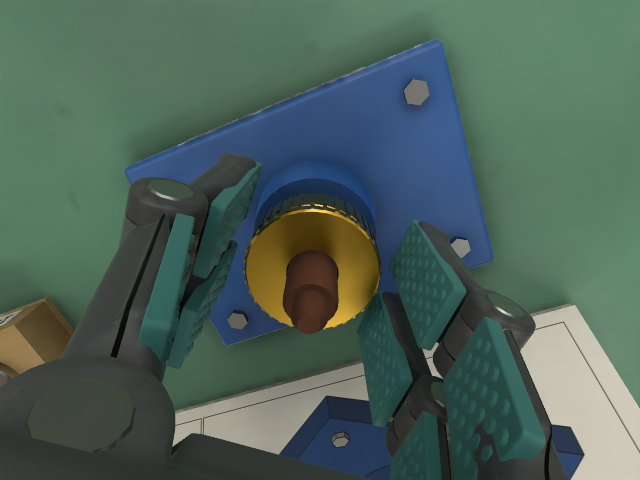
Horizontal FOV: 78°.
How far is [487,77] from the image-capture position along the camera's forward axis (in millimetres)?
165

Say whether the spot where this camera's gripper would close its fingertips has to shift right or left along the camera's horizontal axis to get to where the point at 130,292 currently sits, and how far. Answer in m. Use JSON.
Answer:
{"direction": "left", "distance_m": 0.024}

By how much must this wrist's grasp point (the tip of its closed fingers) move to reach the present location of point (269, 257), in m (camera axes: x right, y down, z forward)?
(-0.014, -0.006, -0.002)

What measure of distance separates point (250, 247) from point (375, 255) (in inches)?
1.55

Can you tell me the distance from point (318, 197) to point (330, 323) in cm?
4.3

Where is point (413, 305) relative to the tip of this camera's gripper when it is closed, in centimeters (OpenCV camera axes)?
(2.9, 0.7, -1.4)

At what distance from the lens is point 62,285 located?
0.681 ft

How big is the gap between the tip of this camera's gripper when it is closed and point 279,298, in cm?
1.4

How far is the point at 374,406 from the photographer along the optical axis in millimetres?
118

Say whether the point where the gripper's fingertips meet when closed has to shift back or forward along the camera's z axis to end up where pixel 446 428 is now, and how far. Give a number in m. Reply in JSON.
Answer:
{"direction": "back", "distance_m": 0.029}

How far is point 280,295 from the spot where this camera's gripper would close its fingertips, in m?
0.013

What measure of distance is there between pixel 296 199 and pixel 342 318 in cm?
4.3

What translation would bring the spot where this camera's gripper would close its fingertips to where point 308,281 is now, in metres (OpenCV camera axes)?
(-0.001, 0.000, -0.019)

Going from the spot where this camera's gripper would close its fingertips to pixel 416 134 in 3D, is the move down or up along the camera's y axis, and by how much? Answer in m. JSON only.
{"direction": "up", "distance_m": 0.054}

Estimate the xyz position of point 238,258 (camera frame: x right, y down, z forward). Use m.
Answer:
(-0.038, 0.009, 0.184)

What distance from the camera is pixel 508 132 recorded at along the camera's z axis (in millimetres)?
174

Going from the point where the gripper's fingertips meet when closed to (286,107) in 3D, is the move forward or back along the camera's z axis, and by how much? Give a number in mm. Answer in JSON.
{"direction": "forward", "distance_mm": 29}

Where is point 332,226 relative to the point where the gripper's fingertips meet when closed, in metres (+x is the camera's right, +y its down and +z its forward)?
(0.006, -0.016, -0.007)

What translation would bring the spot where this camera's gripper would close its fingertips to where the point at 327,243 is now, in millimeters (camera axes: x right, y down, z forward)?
(5, -11, -4)

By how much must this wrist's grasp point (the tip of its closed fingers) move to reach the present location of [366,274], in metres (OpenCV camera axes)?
(0.017, -0.001, 0.000)
